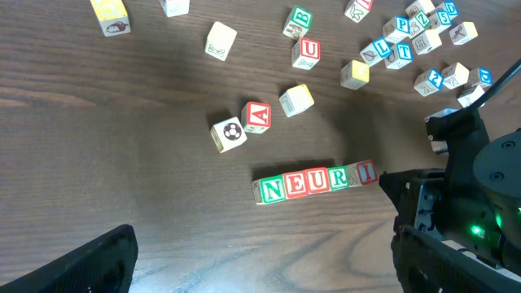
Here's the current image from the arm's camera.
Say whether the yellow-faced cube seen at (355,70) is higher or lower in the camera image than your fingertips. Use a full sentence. In the camera image, the yellow-faced cube seen at (355,70) appears higher than the fingertips.
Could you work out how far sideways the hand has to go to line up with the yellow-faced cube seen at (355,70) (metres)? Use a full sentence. The left-right offset of the yellow-faced cube seen at (355,70) with respect to the end effector is 0.136 meters right.
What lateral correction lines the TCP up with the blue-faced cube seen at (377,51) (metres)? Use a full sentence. The off-center distance of the blue-faced cube seen at (377,51) from the gripper centerline is 0.180 meters right.
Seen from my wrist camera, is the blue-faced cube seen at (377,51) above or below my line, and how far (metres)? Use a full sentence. In the wrist view, the vertical jog that puts the tool tip in line with the blue-faced cube seen at (377,51) is 0.025 meters up.
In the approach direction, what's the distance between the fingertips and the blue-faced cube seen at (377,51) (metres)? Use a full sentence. The along-axis distance from the fingertips to the blue-faced cube seen at (377,51) works out to 0.366 meters.
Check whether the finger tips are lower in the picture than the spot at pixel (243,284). No.
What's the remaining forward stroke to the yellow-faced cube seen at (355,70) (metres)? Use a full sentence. For the fingertips to be even with the yellow-faced cube seen at (355,70), the arm must advance 0.326 meters.
